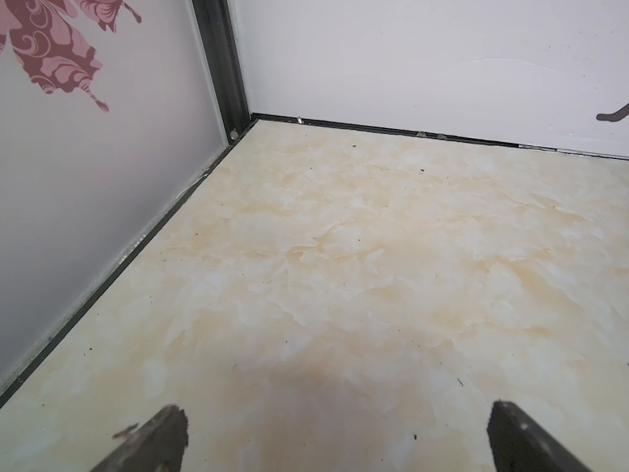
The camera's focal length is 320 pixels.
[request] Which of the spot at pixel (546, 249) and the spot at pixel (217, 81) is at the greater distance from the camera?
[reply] spot at pixel (217, 81)
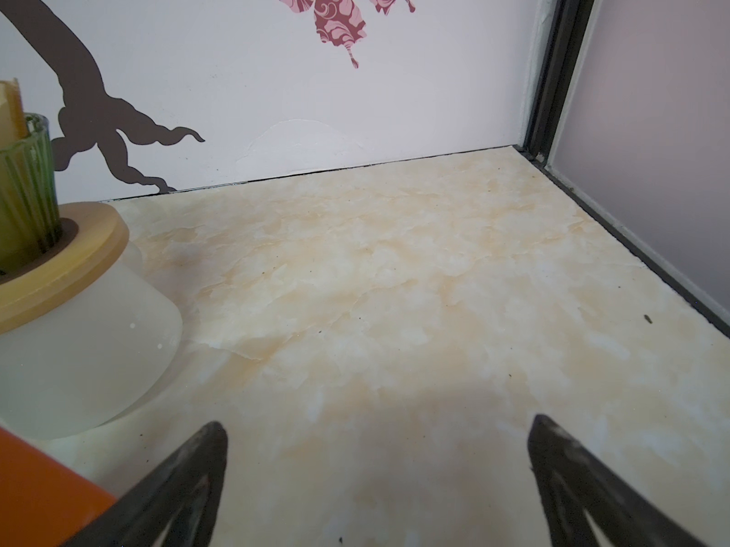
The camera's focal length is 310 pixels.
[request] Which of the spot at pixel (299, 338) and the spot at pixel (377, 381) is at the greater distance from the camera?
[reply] spot at pixel (299, 338)
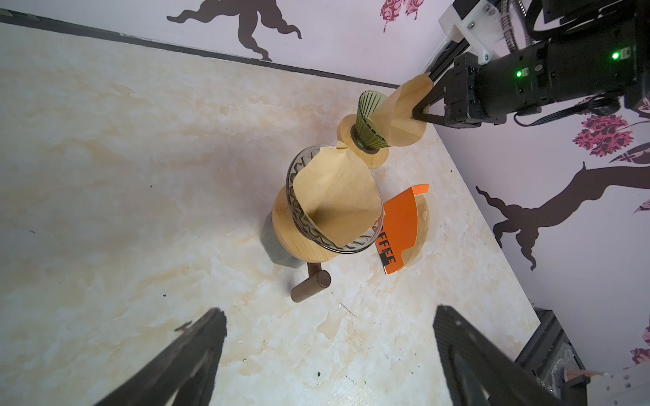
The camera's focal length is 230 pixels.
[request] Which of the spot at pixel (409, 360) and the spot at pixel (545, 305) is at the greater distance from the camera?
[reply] spot at pixel (545, 305)
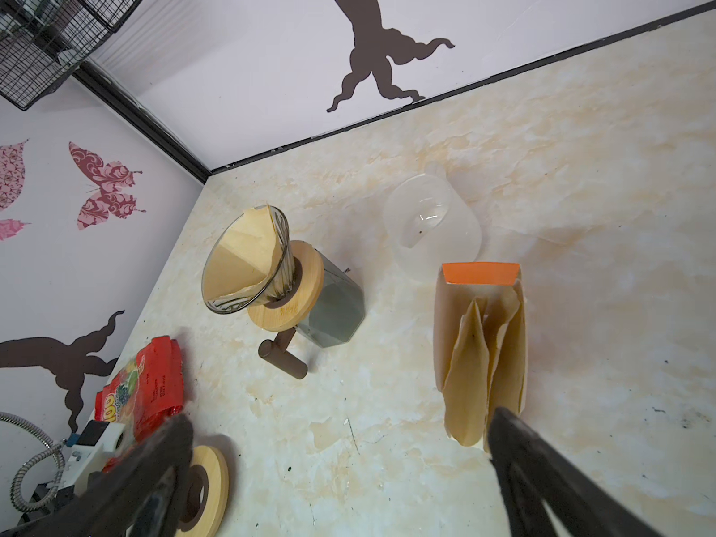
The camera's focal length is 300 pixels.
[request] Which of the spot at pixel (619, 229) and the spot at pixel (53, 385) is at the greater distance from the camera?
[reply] spot at pixel (53, 385)
